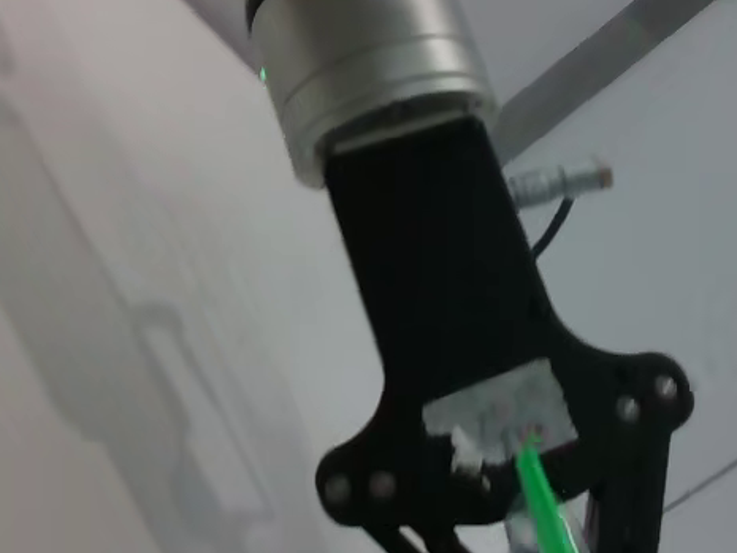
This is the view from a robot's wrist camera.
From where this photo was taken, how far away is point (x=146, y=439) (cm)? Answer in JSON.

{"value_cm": 33.8}

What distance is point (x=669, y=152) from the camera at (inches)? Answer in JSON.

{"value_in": 35.1}

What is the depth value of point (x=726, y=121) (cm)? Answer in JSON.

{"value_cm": 87.1}

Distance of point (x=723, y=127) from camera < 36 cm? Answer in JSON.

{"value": false}

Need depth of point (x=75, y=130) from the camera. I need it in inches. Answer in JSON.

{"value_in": 17.2}

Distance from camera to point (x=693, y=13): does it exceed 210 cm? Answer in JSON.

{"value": false}

